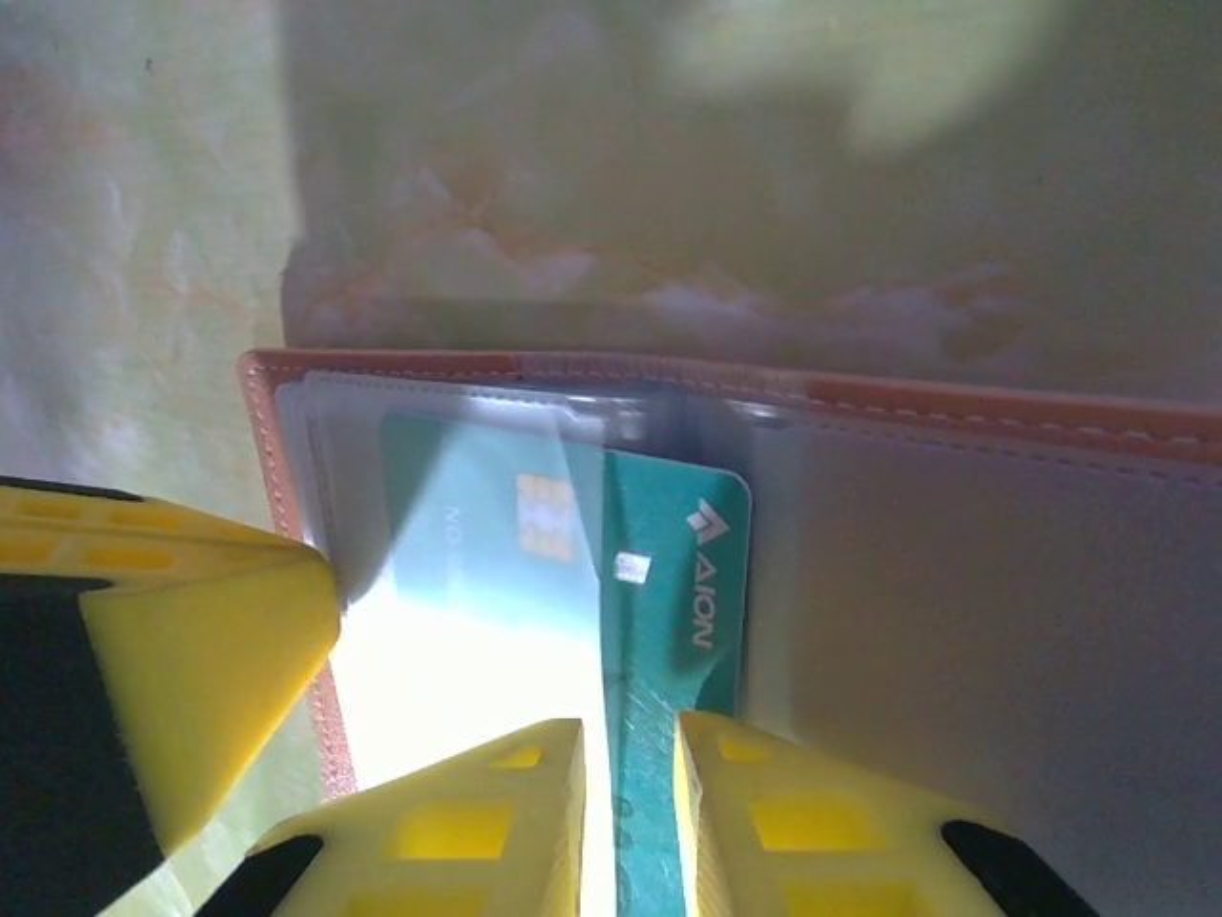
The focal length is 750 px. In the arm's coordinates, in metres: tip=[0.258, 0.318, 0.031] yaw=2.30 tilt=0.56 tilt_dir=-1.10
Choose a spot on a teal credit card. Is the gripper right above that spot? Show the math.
Teal credit card: pixel (673, 574)
Going straight down, the gripper lands at: (650, 728)
Offset right in the picture ~ 0.003 m
Offset up in the picture ~ 0.023 m
Picture right, in the arm's axes = (cos(yaw), sin(yaw)) = (cos(2.30), sin(2.30)) = (-0.666, 0.746)
Picture up, in the arm's axes = (-sin(yaw), cos(yaw)) = (-0.746, -0.666)
Move = offset right * picture right + offset up * picture up = 0.003 * (-0.666, 0.746) + 0.023 * (-0.746, -0.666) = (-0.019, -0.013) m
Target = tip + move = (0.258, 0.318) + (-0.019, -0.013) = (0.239, 0.305) m
Length of the move = sqrt((-0.019)**2 + (-0.013)**2) = 0.023 m
Lined up (within 0.02 m)? 0.023 >= 0.02, so no
